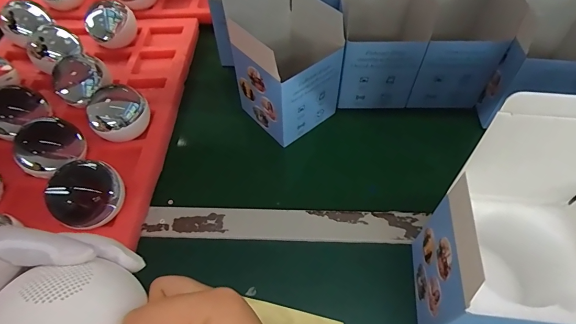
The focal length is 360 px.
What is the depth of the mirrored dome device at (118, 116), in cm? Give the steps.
Edges: (86, 113), (150, 113)
Real size ~ 8.7 cm
Size in pixels = 150 - 86 = 64 px
Depth = focal length * real size / size in pixels = 360 * 8.7 / 64 = 48.9 cm
